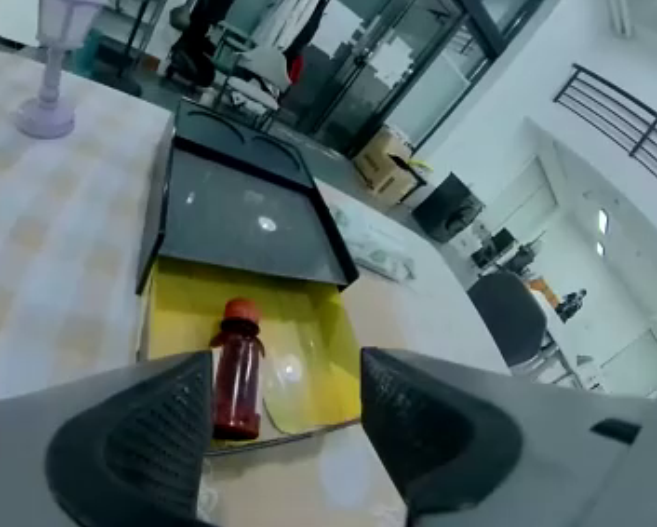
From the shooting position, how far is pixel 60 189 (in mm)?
202

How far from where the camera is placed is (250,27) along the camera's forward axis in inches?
86.66

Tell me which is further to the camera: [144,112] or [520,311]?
[520,311]

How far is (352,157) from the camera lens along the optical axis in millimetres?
4087

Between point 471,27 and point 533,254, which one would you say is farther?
point 533,254

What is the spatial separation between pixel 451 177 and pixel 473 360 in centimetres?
406.8

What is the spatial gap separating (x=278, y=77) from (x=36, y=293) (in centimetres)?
256.0

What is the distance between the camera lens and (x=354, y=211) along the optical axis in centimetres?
54.8

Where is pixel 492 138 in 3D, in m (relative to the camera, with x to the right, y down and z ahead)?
(2.888, -2.036, 4.311)

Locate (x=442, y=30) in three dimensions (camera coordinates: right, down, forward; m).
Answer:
(1.630, -2.987, 2.912)

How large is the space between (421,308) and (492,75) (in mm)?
4655

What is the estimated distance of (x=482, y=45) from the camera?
3256 mm

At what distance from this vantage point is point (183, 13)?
5.322ft

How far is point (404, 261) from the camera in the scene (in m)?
0.53

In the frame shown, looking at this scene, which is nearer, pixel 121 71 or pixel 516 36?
pixel 121 71

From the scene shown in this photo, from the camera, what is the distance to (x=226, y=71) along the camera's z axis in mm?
2412

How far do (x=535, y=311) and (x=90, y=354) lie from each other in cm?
148.3
